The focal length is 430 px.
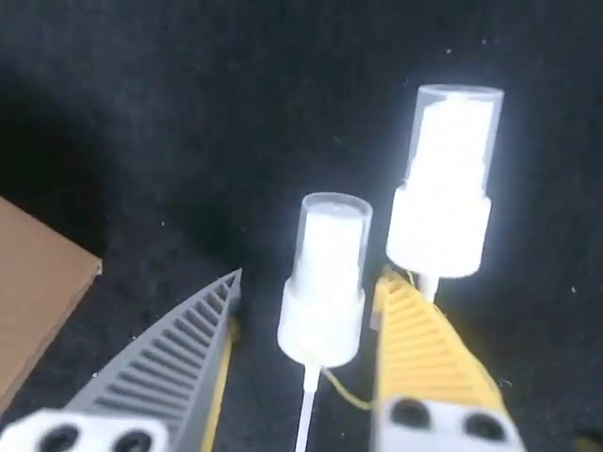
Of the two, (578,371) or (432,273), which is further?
(578,371)

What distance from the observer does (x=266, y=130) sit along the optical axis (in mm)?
115

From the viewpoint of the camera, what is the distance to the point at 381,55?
108 mm

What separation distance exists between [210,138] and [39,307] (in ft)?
0.190

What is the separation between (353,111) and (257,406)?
10.5cm

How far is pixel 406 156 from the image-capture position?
0.117 meters

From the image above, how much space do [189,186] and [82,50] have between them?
0.141 feet

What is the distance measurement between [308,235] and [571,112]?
7.7 cm

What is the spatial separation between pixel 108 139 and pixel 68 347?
73mm

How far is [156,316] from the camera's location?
0.449ft

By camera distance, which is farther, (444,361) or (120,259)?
(120,259)

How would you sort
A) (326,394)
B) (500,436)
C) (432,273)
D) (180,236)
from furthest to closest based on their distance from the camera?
1. (326,394)
2. (180,236)
3. (432,273)
4. (500,436)

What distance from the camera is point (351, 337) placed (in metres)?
0.111

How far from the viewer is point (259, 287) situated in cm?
13.3

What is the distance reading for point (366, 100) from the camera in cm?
11.2

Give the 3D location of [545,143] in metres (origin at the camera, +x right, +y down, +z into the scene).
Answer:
(0.069, -0.021, 0.116)

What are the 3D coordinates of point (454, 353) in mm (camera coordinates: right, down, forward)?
(36, 29, 94)

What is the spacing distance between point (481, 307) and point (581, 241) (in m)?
0.034

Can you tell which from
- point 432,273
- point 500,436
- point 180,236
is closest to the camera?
point 500,436

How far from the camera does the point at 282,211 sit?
123 mm

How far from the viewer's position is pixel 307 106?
0.112 m

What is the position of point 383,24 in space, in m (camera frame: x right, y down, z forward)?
(0.023, -0.048, 0.105)

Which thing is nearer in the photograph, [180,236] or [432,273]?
[432,273]
